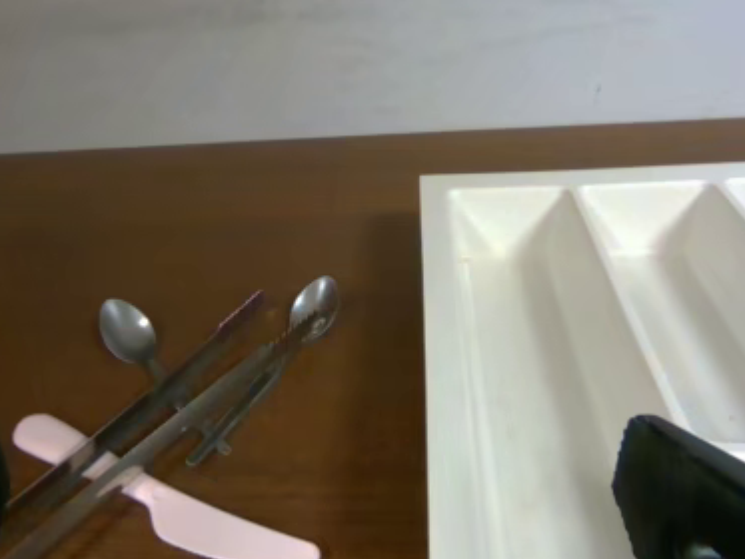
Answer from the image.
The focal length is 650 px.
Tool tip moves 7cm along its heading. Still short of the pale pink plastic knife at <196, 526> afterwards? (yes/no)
Yes.
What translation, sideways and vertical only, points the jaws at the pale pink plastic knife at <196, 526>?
5.1cm to the left, then 16.3cm down.
